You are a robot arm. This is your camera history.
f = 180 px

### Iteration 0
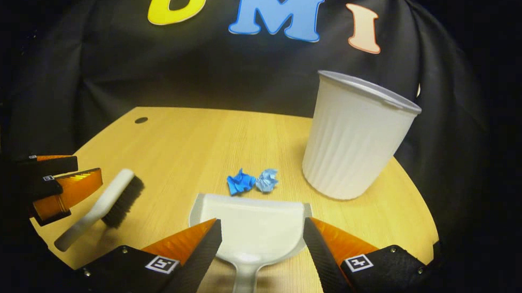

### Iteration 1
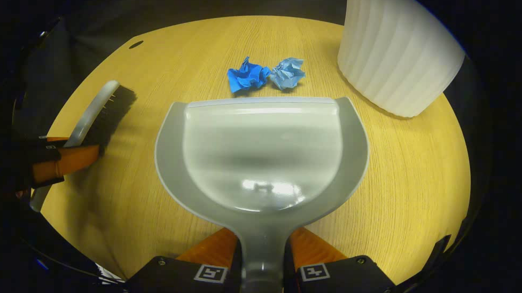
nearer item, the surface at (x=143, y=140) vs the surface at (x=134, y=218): The surface at (x=134, y=218)
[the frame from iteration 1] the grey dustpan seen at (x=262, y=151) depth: 16.4 cm
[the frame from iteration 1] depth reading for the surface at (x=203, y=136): 17.1 cm
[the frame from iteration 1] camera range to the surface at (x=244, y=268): 8.3 cm
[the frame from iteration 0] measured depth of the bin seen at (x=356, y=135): 20.3 cm
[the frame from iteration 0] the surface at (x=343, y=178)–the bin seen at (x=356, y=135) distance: 8.5 cm
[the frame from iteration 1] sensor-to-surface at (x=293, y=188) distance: 14.9 cm
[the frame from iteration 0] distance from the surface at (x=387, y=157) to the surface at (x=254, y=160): 24.8 cm
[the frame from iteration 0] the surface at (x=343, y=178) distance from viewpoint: 24.8 cm
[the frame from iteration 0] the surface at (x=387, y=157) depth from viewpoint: 21.3 cm
